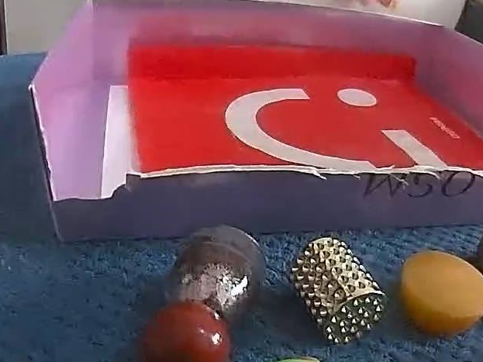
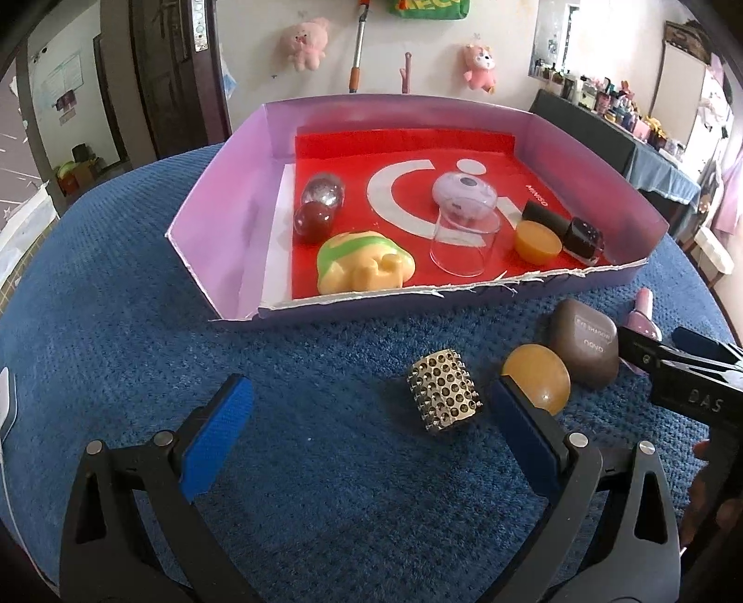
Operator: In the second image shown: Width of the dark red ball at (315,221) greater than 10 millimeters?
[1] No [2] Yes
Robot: 2
